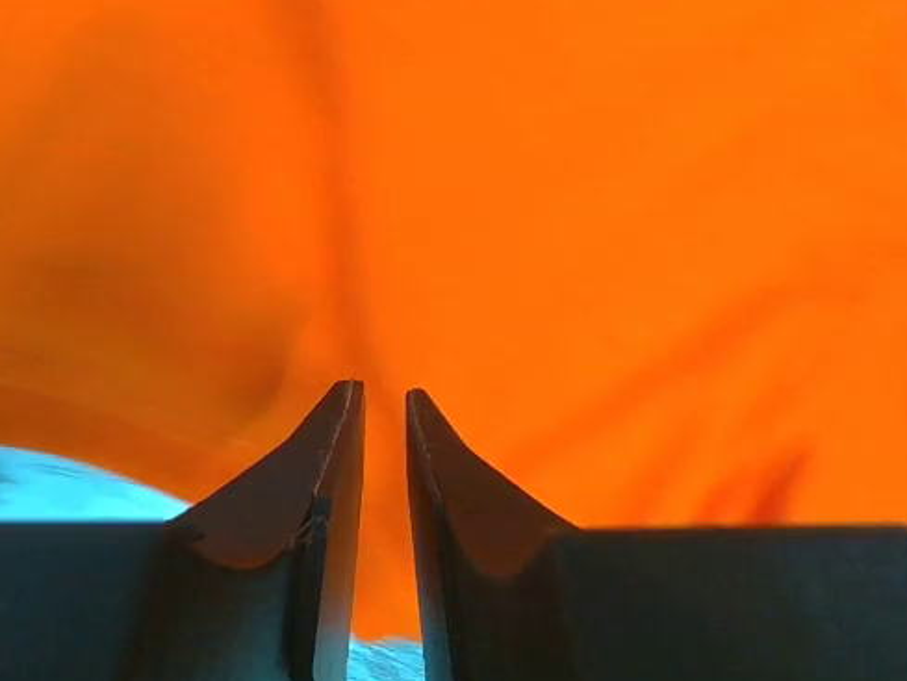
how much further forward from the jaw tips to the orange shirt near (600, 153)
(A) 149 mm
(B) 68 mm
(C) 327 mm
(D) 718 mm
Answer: (B)
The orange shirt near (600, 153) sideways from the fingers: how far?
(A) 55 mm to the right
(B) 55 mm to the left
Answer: (A)
